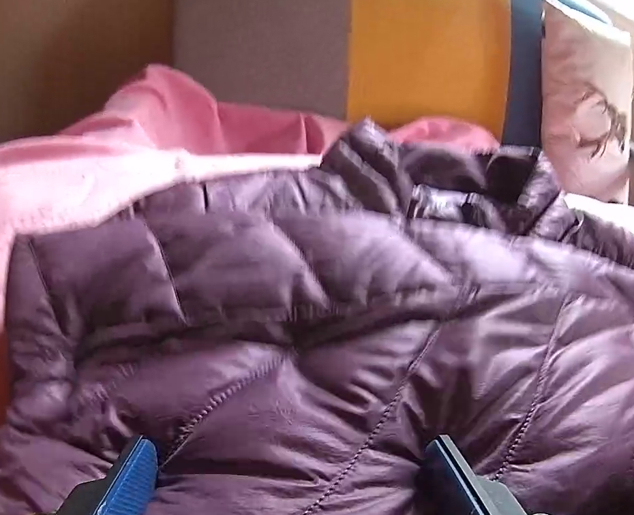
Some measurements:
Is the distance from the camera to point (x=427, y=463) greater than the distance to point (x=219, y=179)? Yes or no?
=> no
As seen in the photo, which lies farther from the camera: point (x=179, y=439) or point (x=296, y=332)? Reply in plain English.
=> Point (x=296, y=332), it's more distant.
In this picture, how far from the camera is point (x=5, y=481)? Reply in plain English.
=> 92 millimeters from the camera.
